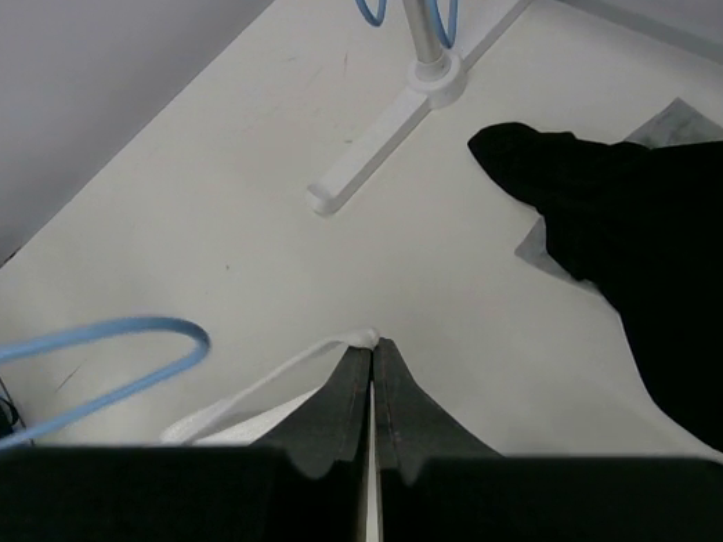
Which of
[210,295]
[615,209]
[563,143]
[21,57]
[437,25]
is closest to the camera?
[615,209]

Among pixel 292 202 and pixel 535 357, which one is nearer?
pixel 535 357

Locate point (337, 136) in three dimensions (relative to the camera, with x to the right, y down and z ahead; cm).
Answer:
(-2.5, -14.5, 58.7)

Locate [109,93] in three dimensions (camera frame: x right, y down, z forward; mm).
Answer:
(-325, -229, 710)

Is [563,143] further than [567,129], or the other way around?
[567,129]

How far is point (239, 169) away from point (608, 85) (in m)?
0.391

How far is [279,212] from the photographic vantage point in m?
0.569

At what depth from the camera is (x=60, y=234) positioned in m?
0.666

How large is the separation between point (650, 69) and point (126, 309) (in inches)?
22.69

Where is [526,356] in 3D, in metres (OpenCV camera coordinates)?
(0.132, 0.068, 0.427)

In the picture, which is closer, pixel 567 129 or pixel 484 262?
pixel 484 262

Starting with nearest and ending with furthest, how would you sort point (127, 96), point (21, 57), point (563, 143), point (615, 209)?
1. point (615, 209)
2. point (563, 143)
3. point (21, 57)
4. point (127, 96)

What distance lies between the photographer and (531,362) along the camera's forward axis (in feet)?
1.386

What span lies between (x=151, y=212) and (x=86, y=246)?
0.297 feet

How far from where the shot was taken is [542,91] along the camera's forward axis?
528mm

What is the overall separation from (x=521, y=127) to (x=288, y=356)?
300 mm

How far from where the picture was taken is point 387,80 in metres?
0.598

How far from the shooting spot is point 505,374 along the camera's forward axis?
1.397ft

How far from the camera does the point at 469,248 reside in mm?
482

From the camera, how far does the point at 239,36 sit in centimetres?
71.4

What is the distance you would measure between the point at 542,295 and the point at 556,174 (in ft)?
0.342

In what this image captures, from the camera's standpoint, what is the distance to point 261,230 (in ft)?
1.858

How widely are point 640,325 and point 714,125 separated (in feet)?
0.645
